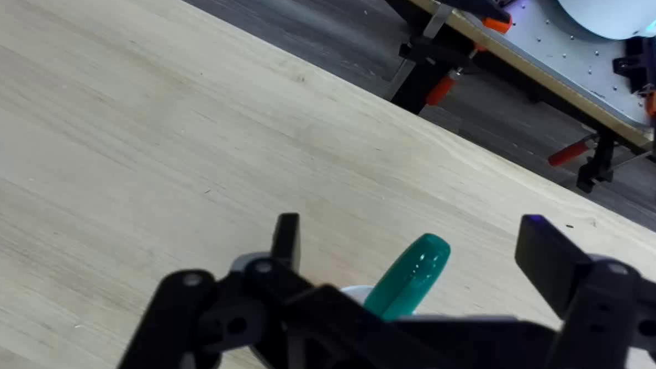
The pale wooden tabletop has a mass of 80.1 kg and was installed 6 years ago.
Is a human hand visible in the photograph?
No, no human hand is visible in the photograph.
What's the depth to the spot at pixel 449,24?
~0.552 m
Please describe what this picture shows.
The picture shows a black robotic gripper above a pale wooden surface, with a glossy green rounded object between its fingers and clamps with orange-red handles on a neighbouring table.
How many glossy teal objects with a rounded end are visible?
One
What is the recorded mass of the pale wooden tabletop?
The recorded mass of the pale wooden tabletop is 80.1 kg.
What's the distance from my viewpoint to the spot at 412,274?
~0.181 m
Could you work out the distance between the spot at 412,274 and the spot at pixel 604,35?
~0.540 m
